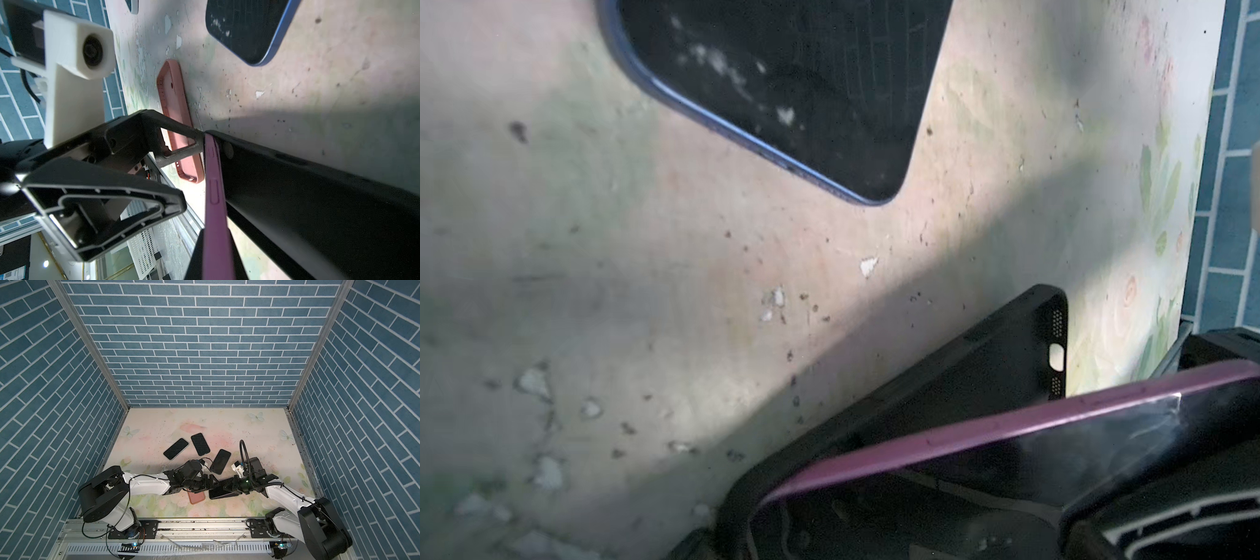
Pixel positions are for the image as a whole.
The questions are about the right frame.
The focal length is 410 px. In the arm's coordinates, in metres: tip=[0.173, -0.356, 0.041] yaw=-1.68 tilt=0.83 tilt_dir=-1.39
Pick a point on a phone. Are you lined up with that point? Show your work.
Phone: at (1017, 427)
Going straight down, the gripper lands at: (879, 542)
Gap right in the image ≈ 0.026 m
Gap up in the image ≈ 0.023 m
Image right, in the arm's axes = (cos(yaw), sin(yaw)) = (cos(-1.68), sin(-1.68)) = (-0.109, -0.994)
Image up, in the arm's axes = (-sin(yaw), cos(yaw)) = (0.994, -0.109)
Move = gap right × image right + gap up × image up = 0.026 × (-0.109, -0.994) + 0.023 × (0.994, -0.109) = (0.020, -0.028) m
New position = tip + move = (0.173, -0.356) + (0.020, -0.028) = (0.193, -0.384) m
Length of the move = √(0.020² + (-0.028)²) = 0.034 m
Lined up (within 0.02 m)? 0.034 ≥ 0.02, so no
